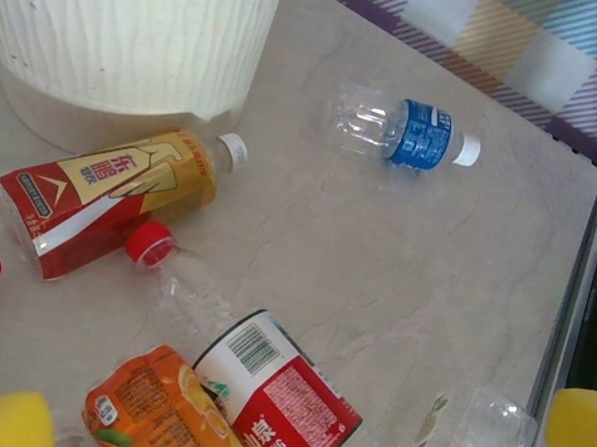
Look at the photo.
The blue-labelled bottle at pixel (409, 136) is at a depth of 47.0 centimeters.
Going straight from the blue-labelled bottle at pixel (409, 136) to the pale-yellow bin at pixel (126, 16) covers 27.4 centimeters.
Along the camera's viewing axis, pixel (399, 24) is 74.2 centimeters out.
